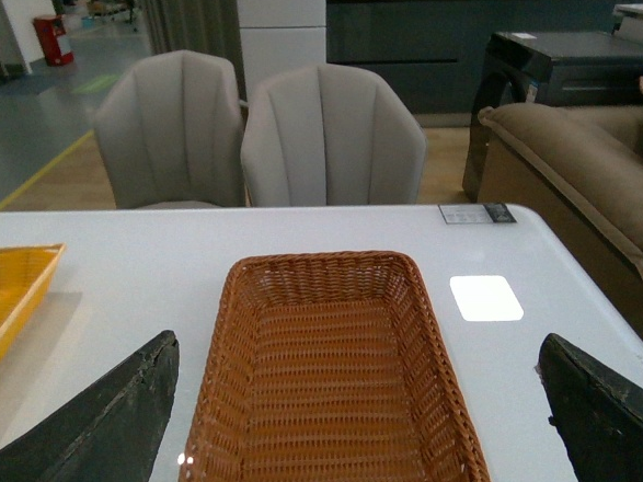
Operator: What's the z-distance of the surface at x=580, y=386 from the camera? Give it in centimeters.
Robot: 8.4 centimetres.
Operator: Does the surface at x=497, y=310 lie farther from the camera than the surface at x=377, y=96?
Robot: No.
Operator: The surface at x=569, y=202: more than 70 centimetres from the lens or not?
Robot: Yes.
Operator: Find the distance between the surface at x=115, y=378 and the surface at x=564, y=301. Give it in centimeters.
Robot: 67.8 centimetres.
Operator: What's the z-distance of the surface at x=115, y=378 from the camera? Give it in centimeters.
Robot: 8.0 centimetres.
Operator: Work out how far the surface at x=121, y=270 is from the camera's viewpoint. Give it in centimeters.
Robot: 67.8 centimetres.
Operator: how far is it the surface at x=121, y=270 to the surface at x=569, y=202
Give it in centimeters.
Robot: 107.8 centimetres.
